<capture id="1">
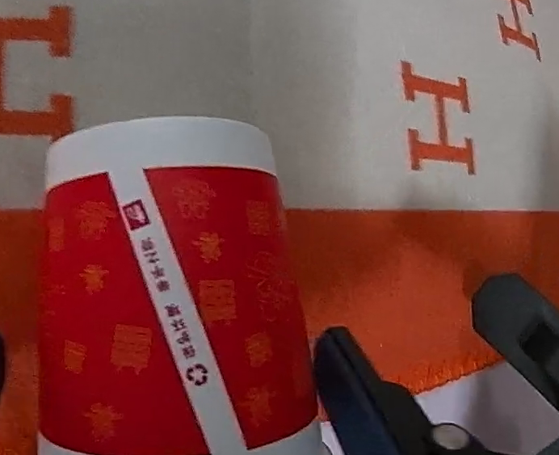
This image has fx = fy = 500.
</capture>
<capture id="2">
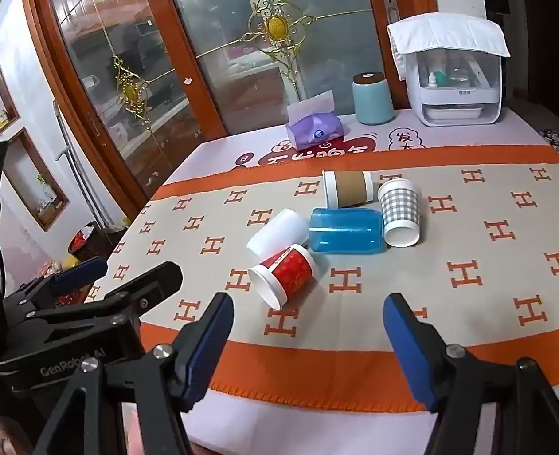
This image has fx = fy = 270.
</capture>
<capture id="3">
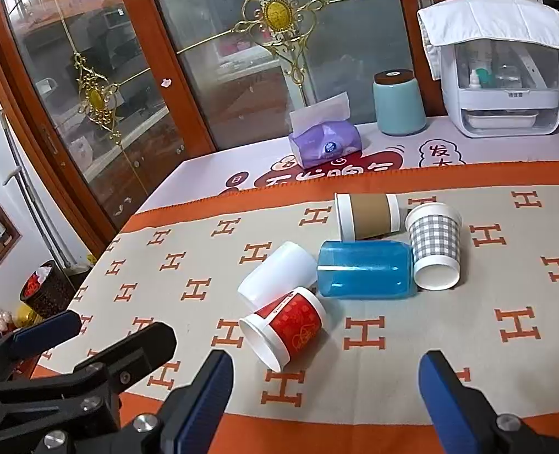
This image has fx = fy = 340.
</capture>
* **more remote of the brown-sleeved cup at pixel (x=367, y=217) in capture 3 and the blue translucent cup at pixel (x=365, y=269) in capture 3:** the brown-sleeved cup
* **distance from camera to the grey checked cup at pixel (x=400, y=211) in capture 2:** 354 mm
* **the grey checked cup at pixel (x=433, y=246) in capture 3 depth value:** 339 mm
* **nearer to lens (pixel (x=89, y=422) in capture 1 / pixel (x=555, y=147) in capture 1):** pixel (x=89, y=422) in capture 1
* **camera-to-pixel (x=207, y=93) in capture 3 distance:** 906 mm
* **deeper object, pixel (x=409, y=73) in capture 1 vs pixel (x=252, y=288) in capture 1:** pixel (x=409, y=73) in capture 1
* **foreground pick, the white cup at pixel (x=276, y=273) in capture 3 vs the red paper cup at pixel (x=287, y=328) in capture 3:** the red paper cup
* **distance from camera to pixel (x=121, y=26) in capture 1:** 131 mm
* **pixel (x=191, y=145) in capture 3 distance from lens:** 994 mm
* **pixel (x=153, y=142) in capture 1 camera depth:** 87 mm
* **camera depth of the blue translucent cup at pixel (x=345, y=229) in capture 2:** 377 mm
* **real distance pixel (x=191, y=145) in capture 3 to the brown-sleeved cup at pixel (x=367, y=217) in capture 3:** 723 mm
